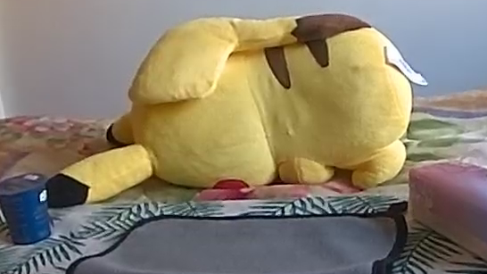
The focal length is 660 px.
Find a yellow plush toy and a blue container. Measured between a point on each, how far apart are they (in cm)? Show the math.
Yellow plush toy: at (258, 102), depth ≈ 83.4 cm
Blue container: at (20, 198), depth ≈ 65.2 cm
Difference across the image ≈ 26.4 cm
Depth difference = 83.4 - 65.2 = 18.2 cm
Total distance = √(difference across the image² + depth difference²) = √(26.4² + 18.2²) = 32.1 cm
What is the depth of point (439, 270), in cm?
55.7
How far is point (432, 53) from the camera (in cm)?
180.0
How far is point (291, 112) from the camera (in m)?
0.827
